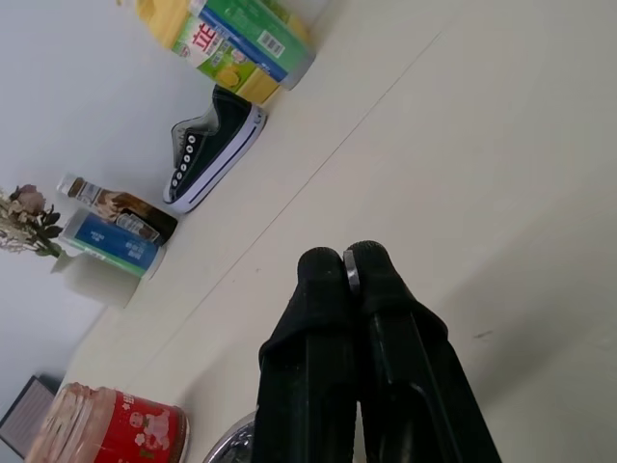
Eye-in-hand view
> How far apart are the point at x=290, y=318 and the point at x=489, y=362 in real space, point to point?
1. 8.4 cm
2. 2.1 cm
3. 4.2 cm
1.
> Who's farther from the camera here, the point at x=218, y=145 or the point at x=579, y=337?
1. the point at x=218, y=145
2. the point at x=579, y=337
1.
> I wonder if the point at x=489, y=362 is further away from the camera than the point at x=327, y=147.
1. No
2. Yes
1.
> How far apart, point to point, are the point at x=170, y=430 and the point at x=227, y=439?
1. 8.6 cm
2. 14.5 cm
1.
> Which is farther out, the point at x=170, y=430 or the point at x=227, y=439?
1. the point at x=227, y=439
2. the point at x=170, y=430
2.
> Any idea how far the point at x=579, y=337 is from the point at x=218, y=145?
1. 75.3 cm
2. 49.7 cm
2.
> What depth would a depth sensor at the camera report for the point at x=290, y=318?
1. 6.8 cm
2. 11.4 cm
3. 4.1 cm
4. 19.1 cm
1.
